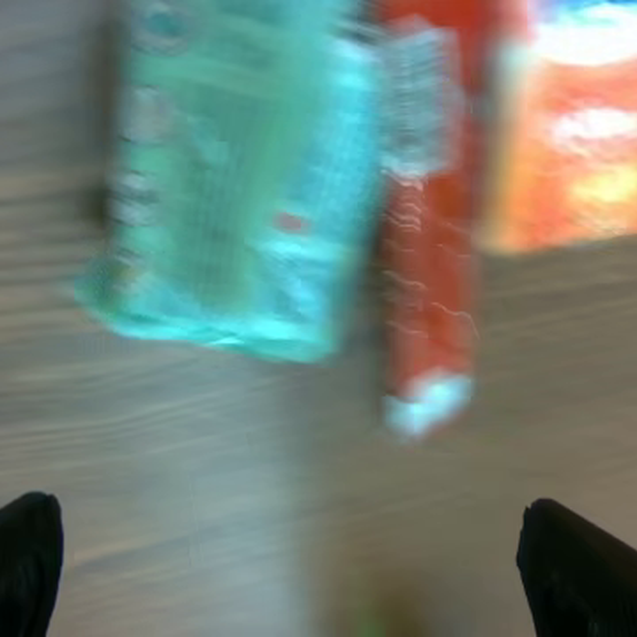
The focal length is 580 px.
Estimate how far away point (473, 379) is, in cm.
22.2
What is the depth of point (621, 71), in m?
0.139
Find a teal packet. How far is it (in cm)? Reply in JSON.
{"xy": [243, 176], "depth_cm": 14.1}
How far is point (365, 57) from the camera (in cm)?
13.5
